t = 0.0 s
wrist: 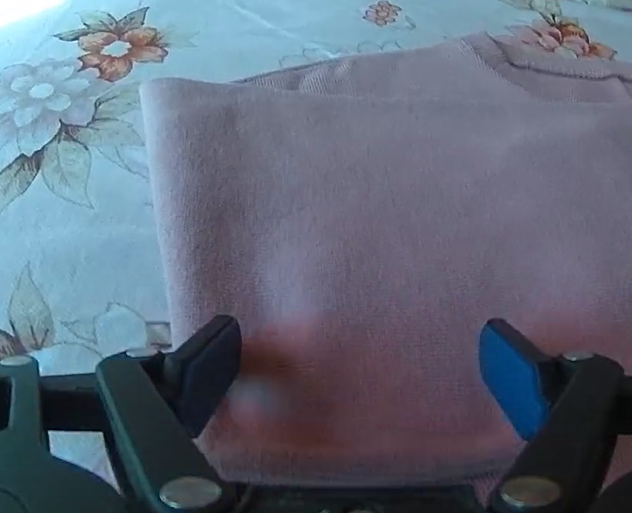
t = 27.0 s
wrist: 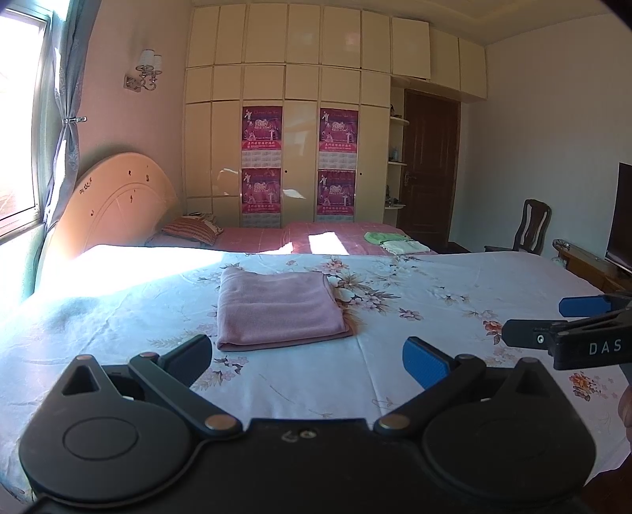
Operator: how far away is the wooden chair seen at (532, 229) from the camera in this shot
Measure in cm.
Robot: Estimated at 223.3 cm.
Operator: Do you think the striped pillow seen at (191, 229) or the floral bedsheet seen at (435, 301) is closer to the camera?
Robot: Should be the floral bedsheet.
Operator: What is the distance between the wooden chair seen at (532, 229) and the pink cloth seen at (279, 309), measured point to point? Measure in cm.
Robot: roughly 281.1 cm
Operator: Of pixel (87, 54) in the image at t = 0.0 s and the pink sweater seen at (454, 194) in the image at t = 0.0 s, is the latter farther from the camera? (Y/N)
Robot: N
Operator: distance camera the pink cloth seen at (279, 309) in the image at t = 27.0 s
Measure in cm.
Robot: I'd say 57.2 cm.
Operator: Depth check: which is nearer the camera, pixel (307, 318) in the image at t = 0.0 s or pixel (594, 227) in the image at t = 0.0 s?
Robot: Pixel (307, 318) in the image at t = 0.0 s is closest.
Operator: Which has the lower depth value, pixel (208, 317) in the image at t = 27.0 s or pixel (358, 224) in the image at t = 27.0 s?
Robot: Pixel (208, 317) in the image at t = 27.0 s.
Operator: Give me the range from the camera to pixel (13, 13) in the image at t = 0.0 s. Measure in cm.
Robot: It's roughly 31.7 cm from the lens.
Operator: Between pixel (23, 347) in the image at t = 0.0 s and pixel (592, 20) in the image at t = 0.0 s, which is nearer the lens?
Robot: Pixel (23, 347) in the image at t = 0.0 s.
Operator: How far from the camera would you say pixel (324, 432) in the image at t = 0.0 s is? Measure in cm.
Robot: Depth: 14.9 cm.
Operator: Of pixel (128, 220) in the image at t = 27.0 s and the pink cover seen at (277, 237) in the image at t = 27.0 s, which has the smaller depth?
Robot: Pixel (128, 220) in the image at t = 27.0 s, it seems.
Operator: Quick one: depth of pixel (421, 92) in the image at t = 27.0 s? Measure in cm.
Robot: Close to 295.5 cm.
